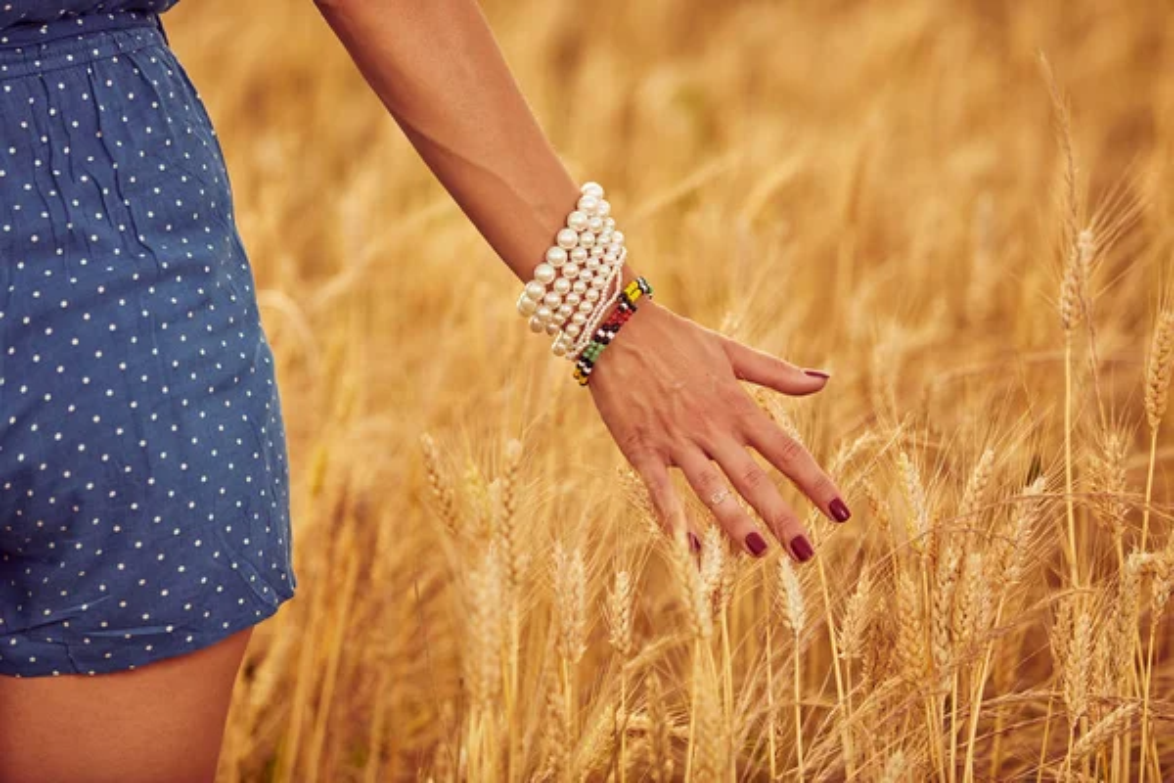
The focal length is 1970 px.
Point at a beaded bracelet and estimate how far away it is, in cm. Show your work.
Pixel: (611, 329)
Edge pixels: (576, 378), (644, 280)
Size in the image = √((644 - 576)² + (378 - 280)²) = 119 px
Physical size ≈ 6.6 cm
Distance from the camera = focal length × physical size / size in the image = 1970 × 6.6 / 119 = 109.3 cm
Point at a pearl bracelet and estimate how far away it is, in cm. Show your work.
Pixel: (576, 275)
Edge pixels: (550, 349), (601, 186)
Size in the image = √((601 - 550)² + (349 - 186)²) = 171 px
Physical size ≈ 9.5 cm
Distance from the camera = focal length × physical size / size in the image = 1970 × 9.5 / 171 = 109.4 cm
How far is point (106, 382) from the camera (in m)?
0.968
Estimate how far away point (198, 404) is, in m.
0.993
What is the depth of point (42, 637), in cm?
97.8
